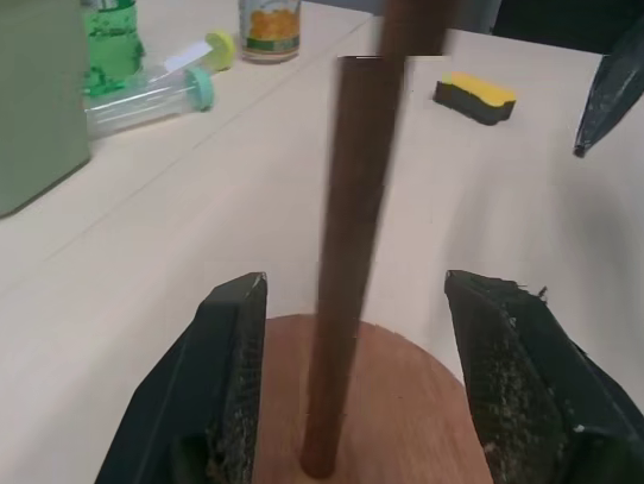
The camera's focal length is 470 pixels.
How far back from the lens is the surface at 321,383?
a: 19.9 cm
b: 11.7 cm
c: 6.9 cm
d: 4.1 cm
b
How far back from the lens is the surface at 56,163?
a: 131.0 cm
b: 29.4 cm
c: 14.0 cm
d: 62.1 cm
b
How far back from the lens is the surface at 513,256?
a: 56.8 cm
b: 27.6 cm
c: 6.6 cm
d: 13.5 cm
b
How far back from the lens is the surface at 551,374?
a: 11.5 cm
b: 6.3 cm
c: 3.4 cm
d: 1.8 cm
b
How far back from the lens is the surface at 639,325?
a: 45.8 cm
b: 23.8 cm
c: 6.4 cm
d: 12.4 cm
b
